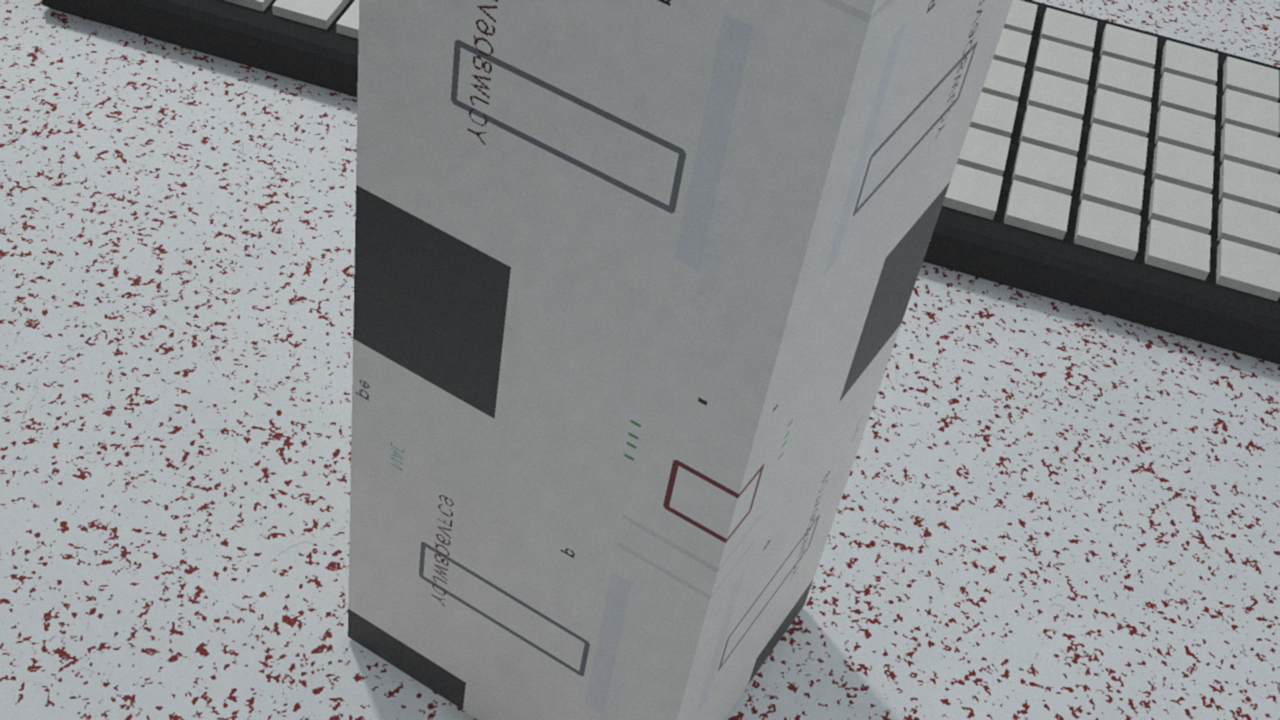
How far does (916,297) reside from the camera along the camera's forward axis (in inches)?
16.71

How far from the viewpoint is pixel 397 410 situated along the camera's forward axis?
10.67 inches

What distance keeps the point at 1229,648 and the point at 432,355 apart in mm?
200

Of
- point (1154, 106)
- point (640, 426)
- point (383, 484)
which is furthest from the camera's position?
point (1154, 106)

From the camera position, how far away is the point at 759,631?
0.310 metres

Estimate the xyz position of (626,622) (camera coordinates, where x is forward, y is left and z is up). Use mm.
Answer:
(270, 2, -44)

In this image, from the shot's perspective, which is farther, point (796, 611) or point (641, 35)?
point (796, 611)

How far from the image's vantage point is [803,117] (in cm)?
19.2

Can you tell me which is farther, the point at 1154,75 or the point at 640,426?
the point at 1154,75

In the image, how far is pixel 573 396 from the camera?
0.244m

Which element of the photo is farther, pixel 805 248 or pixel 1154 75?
pixel 1154 75

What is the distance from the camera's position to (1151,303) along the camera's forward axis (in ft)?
1.382

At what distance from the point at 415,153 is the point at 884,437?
18.5 centimetres

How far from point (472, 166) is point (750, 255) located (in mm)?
44

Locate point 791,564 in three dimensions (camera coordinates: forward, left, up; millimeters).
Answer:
(306, -29, -39)

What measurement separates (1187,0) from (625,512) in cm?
38.7

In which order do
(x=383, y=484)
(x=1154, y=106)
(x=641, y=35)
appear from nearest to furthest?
1. (x=641, y=35)
2. (x=383, y=484)
3. (x=1154, y=106)

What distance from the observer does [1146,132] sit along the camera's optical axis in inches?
18.27

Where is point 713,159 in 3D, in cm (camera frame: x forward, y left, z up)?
(20.3, -0.9, 2.5)

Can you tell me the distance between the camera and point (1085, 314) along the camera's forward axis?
429 millimetres

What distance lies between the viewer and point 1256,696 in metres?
0.346

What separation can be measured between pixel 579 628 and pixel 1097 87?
0.280m

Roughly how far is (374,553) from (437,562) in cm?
1.6
